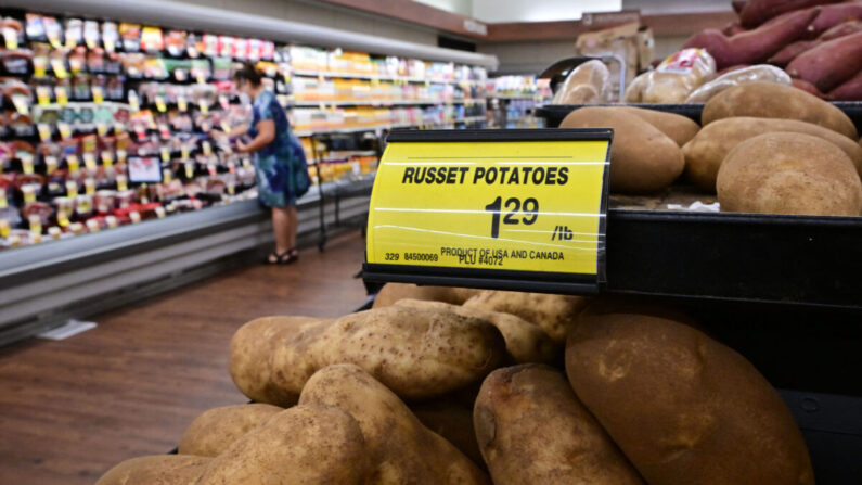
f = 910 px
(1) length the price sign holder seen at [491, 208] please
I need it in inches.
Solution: Somewhere around 7.5 inches.
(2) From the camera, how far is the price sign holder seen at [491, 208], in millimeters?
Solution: About 737 millimeters from the camera.
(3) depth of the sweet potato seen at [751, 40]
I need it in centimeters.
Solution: The camera is 114.7 centimeters from the sweet potato seen at [751, 40].
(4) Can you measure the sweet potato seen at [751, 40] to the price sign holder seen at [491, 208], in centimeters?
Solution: Best guess: 58.7 centimeters.
